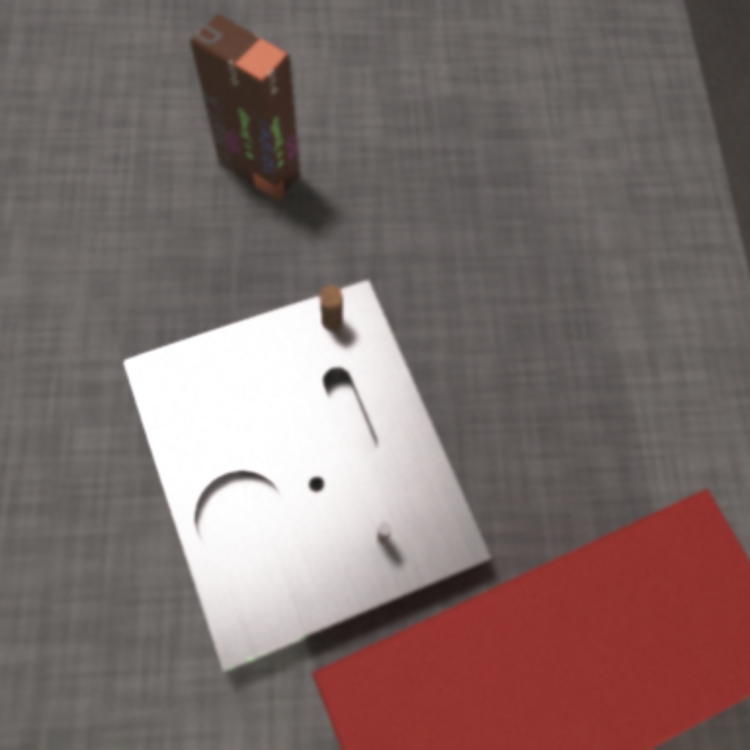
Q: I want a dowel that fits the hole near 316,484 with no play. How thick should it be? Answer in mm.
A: 6
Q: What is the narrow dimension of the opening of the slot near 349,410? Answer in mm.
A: 12
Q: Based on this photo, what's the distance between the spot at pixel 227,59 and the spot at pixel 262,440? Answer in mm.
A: 134
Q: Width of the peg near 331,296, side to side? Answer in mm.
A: 9
